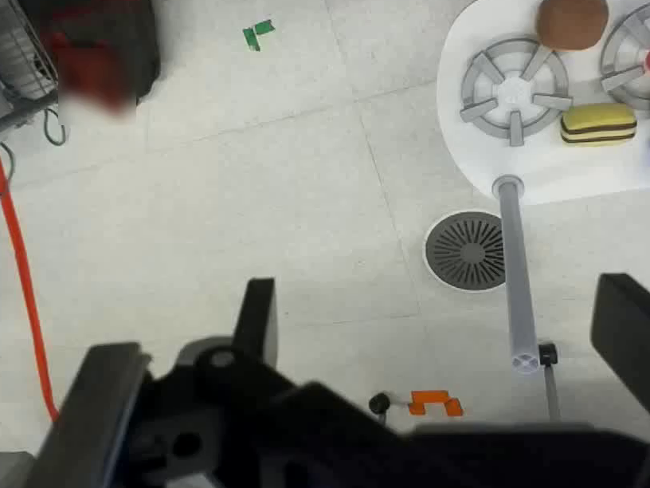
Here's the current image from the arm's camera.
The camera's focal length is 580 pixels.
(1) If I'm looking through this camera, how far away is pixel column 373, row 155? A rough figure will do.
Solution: 138cm
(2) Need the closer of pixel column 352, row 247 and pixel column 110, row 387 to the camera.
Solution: Pixel column 110, row 387
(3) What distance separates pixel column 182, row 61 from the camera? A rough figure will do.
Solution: 137cm
